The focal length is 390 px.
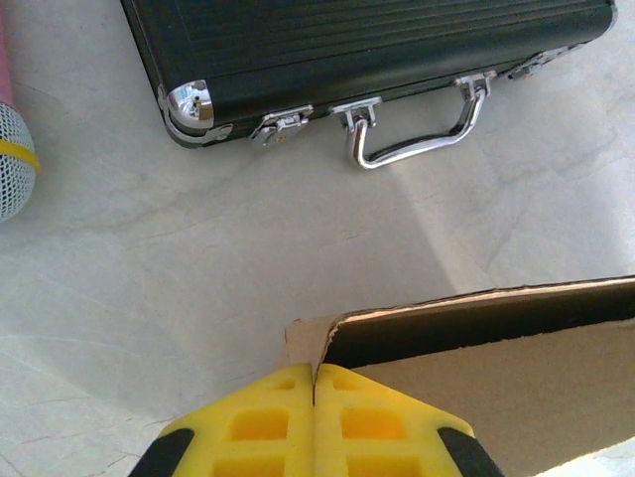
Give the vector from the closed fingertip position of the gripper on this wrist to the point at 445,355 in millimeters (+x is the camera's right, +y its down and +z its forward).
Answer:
(49, 8, 53)

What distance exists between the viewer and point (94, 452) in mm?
193

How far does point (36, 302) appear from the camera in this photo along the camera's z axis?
187 mm

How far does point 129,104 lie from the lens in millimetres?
205

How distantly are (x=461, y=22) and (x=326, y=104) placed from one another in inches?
3.43

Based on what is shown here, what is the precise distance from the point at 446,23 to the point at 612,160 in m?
0.251

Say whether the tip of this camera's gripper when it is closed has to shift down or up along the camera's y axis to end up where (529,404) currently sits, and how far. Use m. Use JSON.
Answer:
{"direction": "down", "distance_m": 0.022}

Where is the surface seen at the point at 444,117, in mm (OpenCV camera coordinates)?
(95, -88, 279)

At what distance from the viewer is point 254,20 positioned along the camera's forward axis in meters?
0.165

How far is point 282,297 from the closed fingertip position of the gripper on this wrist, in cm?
14.0

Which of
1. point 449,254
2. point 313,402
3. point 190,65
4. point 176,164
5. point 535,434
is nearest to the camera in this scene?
point 313,402

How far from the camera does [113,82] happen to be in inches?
7.98

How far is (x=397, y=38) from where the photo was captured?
0.192m

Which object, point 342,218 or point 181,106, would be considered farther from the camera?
point 342,218

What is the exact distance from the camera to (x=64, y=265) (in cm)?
19.2

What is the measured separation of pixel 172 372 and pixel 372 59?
190 mm

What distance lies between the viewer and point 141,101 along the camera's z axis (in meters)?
0.207

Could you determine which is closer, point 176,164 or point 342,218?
point 176,164

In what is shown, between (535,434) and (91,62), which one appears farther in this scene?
(91,62)

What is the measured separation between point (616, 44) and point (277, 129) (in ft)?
1.199

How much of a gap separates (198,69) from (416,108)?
16.7cm

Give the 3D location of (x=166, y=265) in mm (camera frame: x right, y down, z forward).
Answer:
(-78, 14, 209)

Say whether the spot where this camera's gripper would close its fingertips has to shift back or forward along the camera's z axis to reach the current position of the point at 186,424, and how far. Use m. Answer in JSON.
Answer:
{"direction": "back", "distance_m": 0.028}

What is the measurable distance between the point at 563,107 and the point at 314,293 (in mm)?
272

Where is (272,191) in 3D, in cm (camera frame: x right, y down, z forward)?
(-2.3, -2.9, 23.2)

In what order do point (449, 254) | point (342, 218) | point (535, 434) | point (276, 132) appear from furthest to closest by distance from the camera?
point (449, 254), point (342, 218), point (276, 132), point (535, 434)

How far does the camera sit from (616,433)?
132mm
